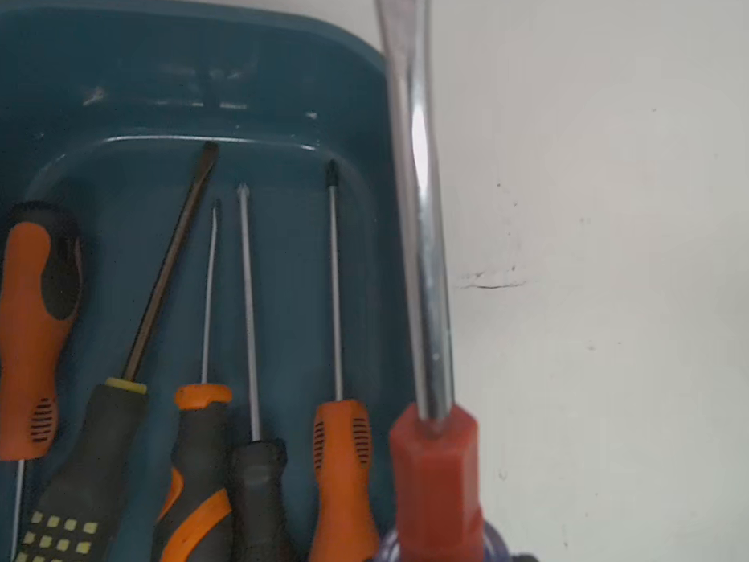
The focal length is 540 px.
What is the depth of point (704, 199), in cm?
29.4
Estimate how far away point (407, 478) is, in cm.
7.0
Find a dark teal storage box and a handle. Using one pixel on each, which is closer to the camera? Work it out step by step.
Dark teal storage box: pixel (59, 98), depth ~ 20.1 cm
Handle: pixel (194, 534), depth ~ 18.1 cm
Compare the depths: 18.1 < 20.1
Answer: handle
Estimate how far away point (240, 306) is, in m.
0.224
